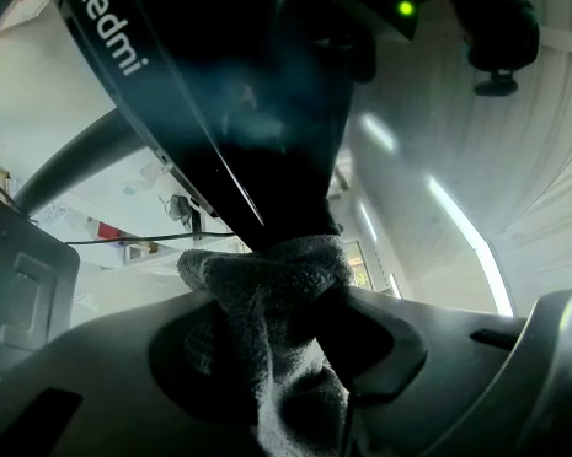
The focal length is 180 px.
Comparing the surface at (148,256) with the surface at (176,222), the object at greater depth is the surface at (148,256).
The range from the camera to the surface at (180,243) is 71 cm.
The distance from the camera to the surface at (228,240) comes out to 78 cm.
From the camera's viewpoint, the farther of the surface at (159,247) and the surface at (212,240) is the surface at (159,247).
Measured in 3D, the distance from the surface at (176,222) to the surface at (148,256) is 31 cm.
